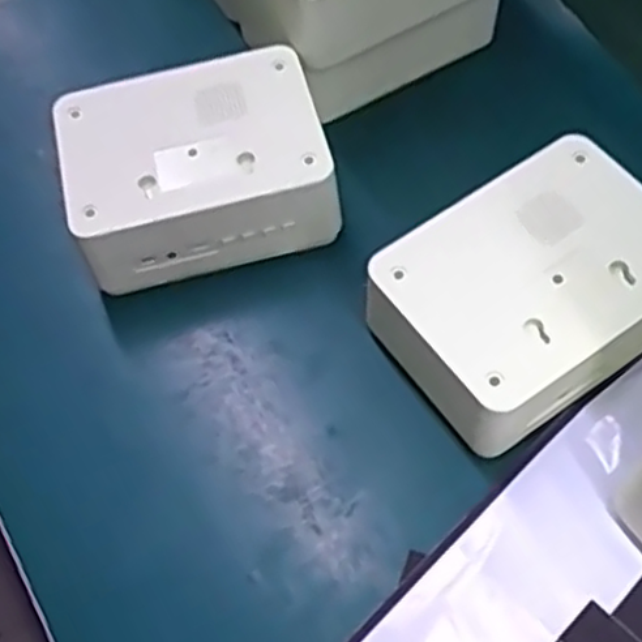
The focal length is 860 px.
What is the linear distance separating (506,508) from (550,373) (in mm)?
69

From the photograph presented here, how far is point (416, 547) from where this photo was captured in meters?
0.399

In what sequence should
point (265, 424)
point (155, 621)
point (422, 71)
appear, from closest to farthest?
point (155, 621) < point (265, 424) < point (422, 71)

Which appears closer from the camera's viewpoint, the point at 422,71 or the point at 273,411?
the point at 273,411

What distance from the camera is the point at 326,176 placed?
44.8cm

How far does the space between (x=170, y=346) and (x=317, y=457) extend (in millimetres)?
109

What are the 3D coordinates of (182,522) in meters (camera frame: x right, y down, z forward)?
(-0.068, 0.099, 0.420)

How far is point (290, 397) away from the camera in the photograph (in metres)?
0.443

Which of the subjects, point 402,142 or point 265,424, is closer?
point 265,424

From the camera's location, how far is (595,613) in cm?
37.4

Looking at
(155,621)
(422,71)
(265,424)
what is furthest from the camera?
(422,71)

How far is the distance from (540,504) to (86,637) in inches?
8.71

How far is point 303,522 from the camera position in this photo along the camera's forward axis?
1.348ft

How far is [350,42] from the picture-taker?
0.487m

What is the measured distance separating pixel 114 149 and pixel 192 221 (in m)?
0.063

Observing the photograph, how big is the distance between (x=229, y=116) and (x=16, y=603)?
0.886 metres

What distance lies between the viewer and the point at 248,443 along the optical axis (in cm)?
43.3

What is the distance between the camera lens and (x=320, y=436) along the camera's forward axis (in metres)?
0.429

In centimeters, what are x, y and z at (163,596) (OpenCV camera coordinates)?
(-7.4, 13.0, 40.2)

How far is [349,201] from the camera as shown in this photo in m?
0.549

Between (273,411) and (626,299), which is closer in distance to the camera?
(626,299)

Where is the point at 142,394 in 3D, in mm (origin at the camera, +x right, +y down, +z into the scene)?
(-96, 40, 465)

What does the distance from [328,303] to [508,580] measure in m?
0.175
